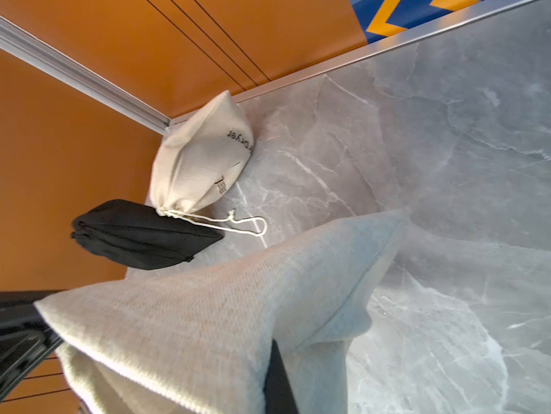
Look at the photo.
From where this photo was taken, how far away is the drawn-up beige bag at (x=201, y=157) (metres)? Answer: 0.400
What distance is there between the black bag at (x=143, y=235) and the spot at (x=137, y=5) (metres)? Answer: 0.360
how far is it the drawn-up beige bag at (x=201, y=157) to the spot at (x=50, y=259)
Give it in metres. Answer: 0.491
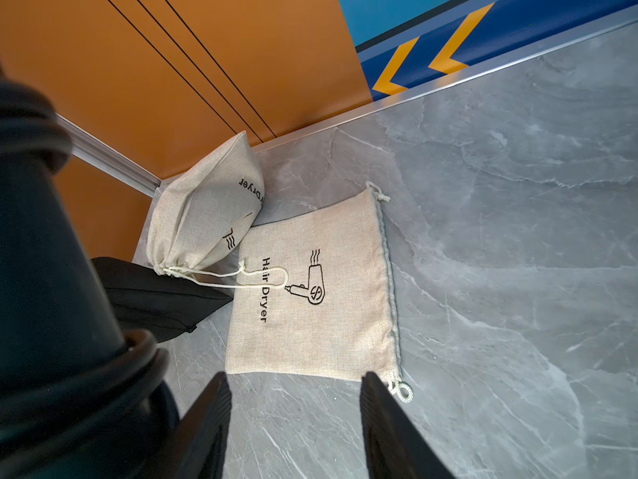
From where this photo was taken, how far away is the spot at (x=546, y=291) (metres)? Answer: 0.266
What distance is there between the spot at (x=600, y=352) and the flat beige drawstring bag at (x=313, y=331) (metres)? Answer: 0.254
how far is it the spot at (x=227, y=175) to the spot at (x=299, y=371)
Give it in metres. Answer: 0.263
